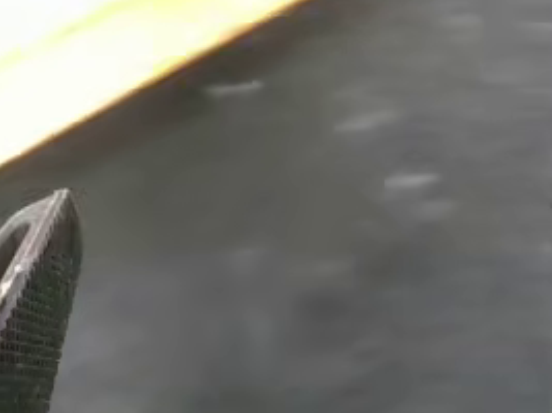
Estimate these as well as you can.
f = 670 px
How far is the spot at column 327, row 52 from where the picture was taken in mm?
320 mm.
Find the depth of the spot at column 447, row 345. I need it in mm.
267 mm.
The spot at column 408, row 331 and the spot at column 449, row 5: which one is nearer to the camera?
The spot at column 408, row 331.
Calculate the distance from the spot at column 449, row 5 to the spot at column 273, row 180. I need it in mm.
128 mm.
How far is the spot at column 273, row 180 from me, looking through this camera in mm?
294 mm.
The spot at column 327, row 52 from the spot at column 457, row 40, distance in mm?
63 mm.
